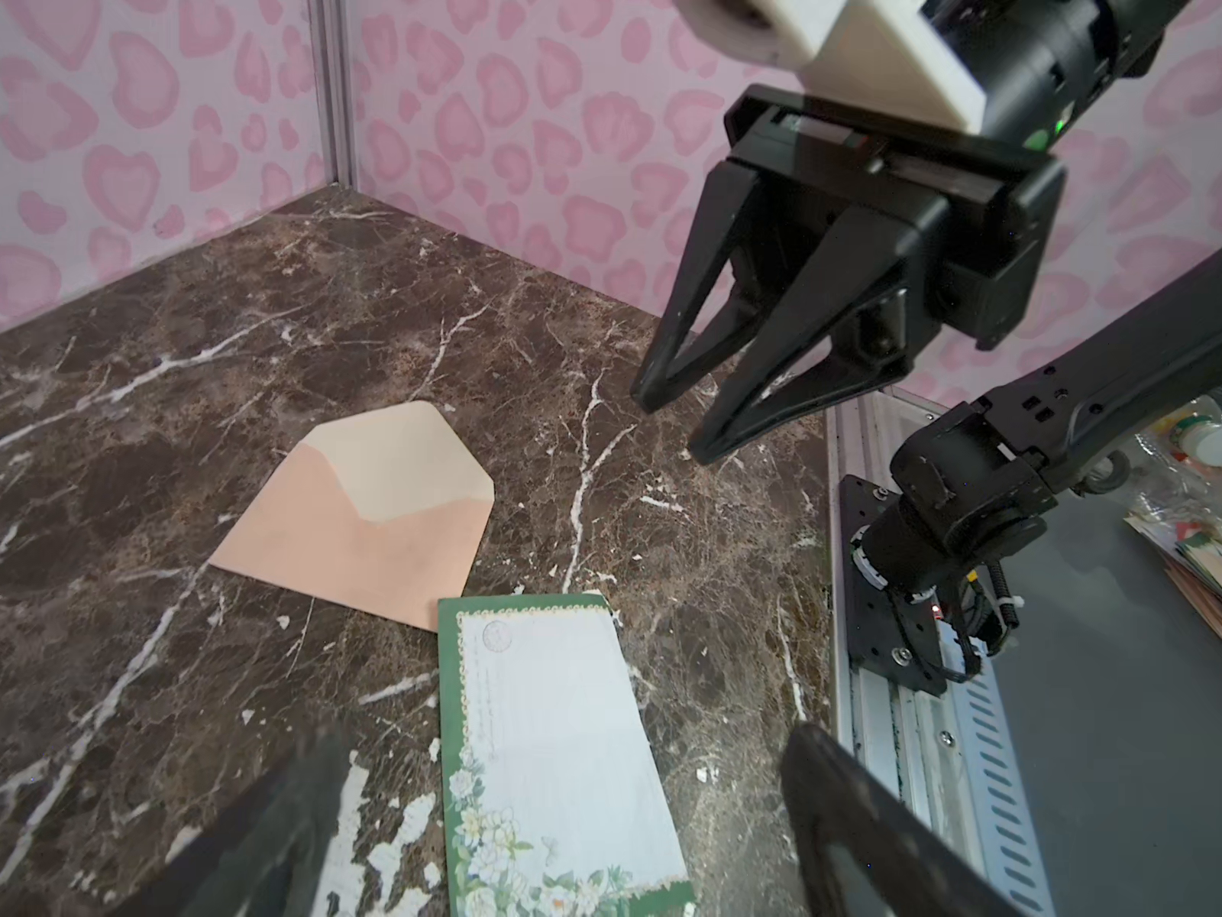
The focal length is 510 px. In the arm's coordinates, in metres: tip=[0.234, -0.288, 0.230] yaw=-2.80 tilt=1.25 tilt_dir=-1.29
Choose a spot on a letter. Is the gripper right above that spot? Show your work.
Letter: at (554, 755)
Where the gripper would land: (464, 911)
Offset right in the image ≈ 0.044 m
Offset up in the image ≈ 0.067 m
Image right, in the arm's axes = (cos(yaw), sin(yaw)) = (cos(-2.80), sin(-2.80)) = (-0.942, -0.335)
Image up, in the arm's axes = (-sin(yaw), cos(yaw)) = (0.335, -0.942)
Move = offset right × image right + offset up × image up = 0.044 × (-0.942, -0.335) + 0.067 × (0.335, -0.942) = (-0.019, -0.078) m
Target = tip + move = (0.234, -0.288) + (-0.019, -0.078) = (0.215, -0.366) m
Length of the move = √((-0.019)² + (-0.078)²) = 0.080 m
Lined up (within 0.02 m)? 0.080 ≥ 0.02, so no
